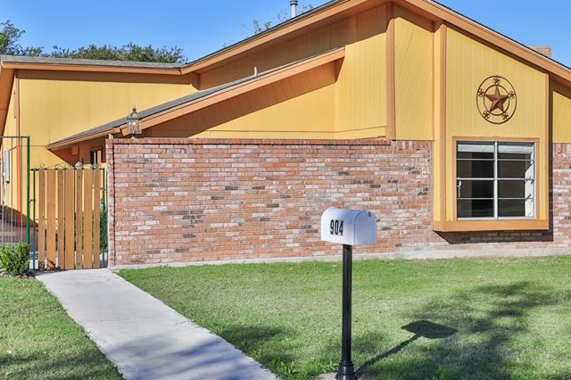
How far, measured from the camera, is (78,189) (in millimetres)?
12863

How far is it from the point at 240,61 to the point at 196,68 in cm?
171

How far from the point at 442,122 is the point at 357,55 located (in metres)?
2.21

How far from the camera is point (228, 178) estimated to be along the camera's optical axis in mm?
13584

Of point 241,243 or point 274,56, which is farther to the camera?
point 274,56

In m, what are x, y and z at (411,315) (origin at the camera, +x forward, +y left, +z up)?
(8.76, -1.42, -1.41)

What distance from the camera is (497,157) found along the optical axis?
15.0m

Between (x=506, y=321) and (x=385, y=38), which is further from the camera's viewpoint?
(x=385, y=38)

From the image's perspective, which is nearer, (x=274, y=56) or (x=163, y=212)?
(x=163, y=212)

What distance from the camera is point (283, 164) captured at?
13.9m

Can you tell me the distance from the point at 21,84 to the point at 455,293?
46.7ft

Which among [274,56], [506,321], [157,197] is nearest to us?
[506,321]

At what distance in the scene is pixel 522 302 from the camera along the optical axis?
9.70 meters

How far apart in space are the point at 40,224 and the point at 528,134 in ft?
30.6

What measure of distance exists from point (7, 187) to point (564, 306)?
20.5 meters

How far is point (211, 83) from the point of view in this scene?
2124 cm

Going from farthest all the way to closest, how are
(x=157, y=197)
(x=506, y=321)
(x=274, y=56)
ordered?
(x=274, y=56) → (x=157, y=197) → (x=506, y=321)

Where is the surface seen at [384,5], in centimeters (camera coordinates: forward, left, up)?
(1445, -188, 348)

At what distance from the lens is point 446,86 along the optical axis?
14.5m

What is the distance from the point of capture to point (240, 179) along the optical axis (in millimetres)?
13659

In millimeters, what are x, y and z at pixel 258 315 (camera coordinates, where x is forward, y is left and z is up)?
(8753, 309, -1416)

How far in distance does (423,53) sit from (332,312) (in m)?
7.30

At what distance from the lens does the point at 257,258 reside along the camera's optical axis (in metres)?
13.8
